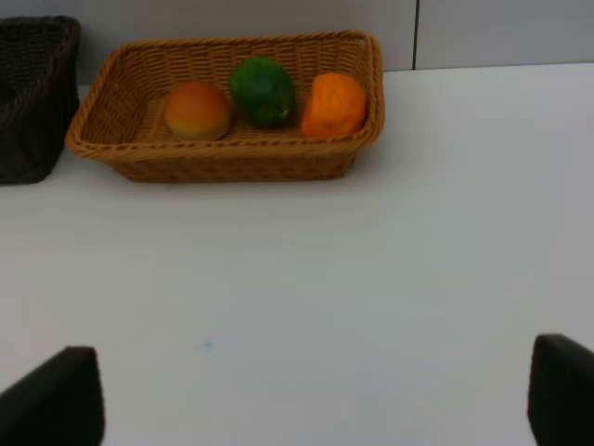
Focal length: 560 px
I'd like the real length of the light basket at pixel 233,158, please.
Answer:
30.3 cm
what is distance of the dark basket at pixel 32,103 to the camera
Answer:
54.8 cm
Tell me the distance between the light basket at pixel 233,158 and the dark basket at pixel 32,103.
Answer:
20.2 cm
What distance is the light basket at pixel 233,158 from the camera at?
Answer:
53.0 cm
